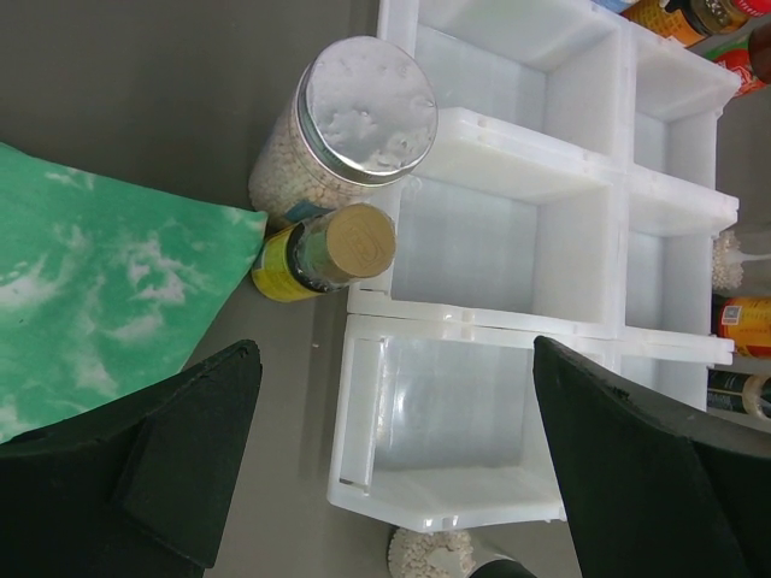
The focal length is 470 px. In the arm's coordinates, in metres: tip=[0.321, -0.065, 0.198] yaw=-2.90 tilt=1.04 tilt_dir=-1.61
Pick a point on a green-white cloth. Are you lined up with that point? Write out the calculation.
Green-white cloth: pixel (118, 271)
Going straight down, the gripper lands at: (280, 343)
Gap right in the image ≈ -0.092 m
Gap up in the image ≈ 0.037 m
Image right, in the arm's axes = (cos(yaw), sin(yaw)) = (cos(-2.90), sin(-2.90)) = (-0.971, -0.239)
Image up, in the arm's axes = (-sin(yaw), cos(yaw)) = (0.239, -0.971)
Move = gap right · image right + gap up · image up = -0.092 · (-0.971, -0.239) + 0.037 · (0.239, -0.971) = (0.098, -0.014) m
New position = tip + move = (0.321, -0.065) + (0.098, -0.014) = (0.419, -0.079) m
Length of the move = √(0.098² + (-0.014)²) = 0.099 m
Lined up (within 0.02 m)? 0.099 ≥ 0.02, so no
